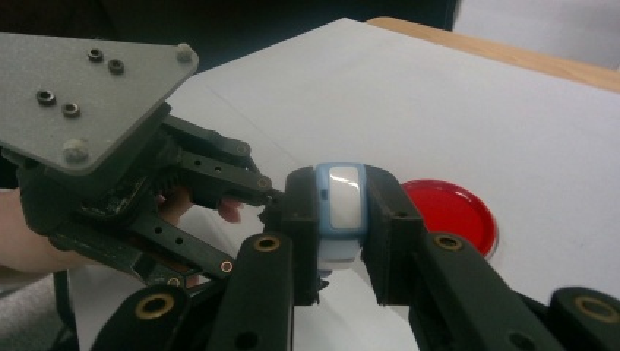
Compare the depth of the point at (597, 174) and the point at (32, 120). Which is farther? The point at (597, 174)
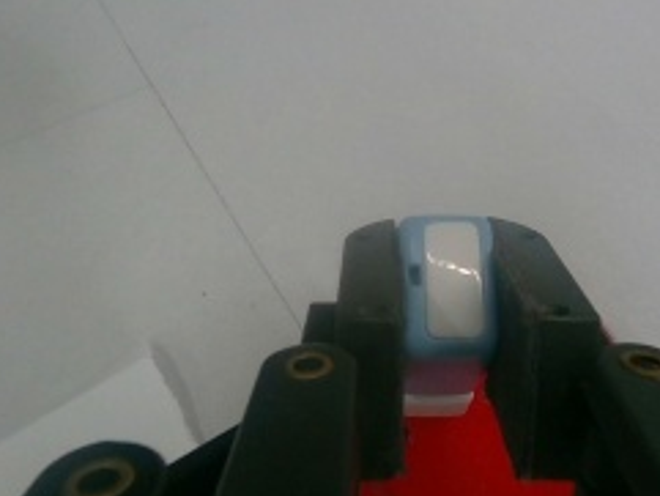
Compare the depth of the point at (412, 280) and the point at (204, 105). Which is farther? The point at (204, 105)
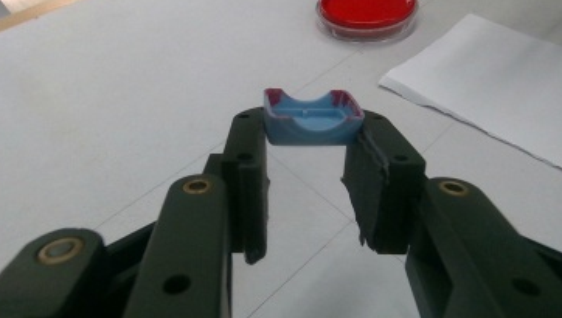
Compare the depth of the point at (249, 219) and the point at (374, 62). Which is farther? The point at (374, 62)
